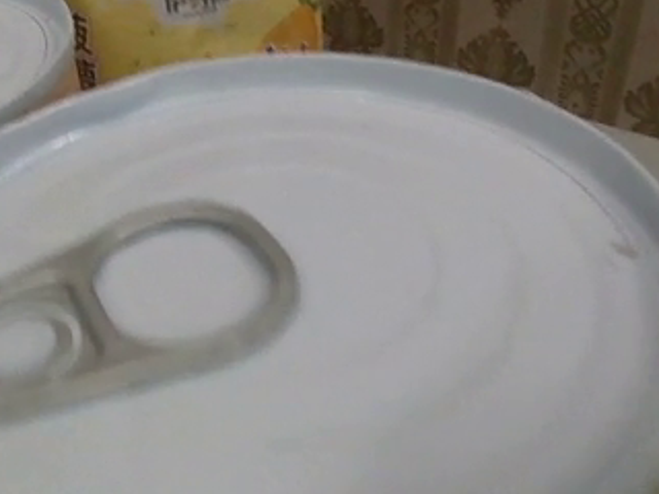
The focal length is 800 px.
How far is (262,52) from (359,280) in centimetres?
10.3

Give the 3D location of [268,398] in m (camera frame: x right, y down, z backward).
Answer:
(-0.005, 0.011, -0.060)

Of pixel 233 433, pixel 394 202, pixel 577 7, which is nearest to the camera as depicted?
pixel 233 433

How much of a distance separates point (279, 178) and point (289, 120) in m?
0.011

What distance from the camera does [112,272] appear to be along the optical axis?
0.071 meters

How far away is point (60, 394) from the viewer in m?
0.060

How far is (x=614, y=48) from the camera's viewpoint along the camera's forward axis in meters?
0.601

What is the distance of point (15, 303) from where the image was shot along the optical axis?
2.66 inches

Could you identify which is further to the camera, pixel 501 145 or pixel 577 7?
pixel 577 7

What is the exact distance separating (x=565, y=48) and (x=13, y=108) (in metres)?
0.586

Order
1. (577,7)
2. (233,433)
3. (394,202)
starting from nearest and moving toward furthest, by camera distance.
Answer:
1. (233,433)
2. (394,202)
3. (577,7)

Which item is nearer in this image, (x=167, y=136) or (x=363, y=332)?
(x=363, y=332)

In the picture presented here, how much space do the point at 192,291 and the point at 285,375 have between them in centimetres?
1.3

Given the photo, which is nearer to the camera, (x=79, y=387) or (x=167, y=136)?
(x=79, y=387)

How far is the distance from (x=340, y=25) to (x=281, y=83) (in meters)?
0.664

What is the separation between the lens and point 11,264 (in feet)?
0.237

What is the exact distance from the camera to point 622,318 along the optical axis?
0.218ft

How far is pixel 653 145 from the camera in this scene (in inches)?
7.91

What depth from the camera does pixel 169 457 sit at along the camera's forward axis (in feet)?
0.183

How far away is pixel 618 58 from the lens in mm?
605

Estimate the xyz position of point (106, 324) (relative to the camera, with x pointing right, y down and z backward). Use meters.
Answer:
(-0.019, 0.006, -0.065)

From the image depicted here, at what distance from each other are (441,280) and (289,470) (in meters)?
0.023

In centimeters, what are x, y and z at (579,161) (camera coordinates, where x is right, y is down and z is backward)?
(2.5, -0.9, -8.3)
